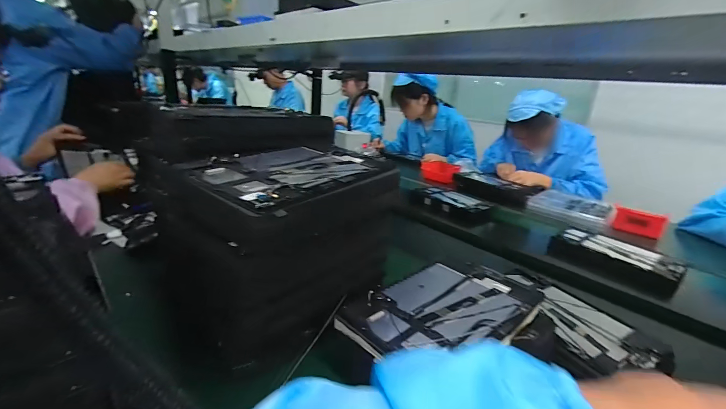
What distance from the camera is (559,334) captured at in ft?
1.519

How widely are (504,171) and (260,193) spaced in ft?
3.874

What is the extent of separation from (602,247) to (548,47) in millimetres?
513

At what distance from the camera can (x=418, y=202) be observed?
105.3cm

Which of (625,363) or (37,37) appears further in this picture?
(37,37)

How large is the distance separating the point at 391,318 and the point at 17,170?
1.014 metres

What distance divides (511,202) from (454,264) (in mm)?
754

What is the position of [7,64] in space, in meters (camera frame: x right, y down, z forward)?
(-1.127, -0.444, 1.027)

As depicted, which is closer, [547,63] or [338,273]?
[338,273]

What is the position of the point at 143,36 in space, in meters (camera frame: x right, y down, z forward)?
(-1.080, -0.828, 1.597)

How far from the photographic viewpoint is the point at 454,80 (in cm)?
260.1

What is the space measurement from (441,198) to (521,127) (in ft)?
1.627

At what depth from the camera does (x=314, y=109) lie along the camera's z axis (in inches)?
68.01

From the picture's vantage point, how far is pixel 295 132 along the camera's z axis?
0.521 metres

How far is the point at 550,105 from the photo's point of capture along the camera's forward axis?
1182mm

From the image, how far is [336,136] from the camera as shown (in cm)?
179.7

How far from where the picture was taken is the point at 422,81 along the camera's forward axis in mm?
1556

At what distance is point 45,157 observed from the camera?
2.691ft

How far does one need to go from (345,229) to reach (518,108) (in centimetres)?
106.3

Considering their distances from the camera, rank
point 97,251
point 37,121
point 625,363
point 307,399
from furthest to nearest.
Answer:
1. point 37,121
2. point 97,251
3. point 625,363
4. point 307,399

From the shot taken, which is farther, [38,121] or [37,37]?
[38,121]

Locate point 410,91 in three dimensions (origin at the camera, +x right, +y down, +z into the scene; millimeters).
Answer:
(227, -539, 1552)

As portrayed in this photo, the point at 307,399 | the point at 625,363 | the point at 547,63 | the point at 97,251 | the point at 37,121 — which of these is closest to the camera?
the point at 307,399
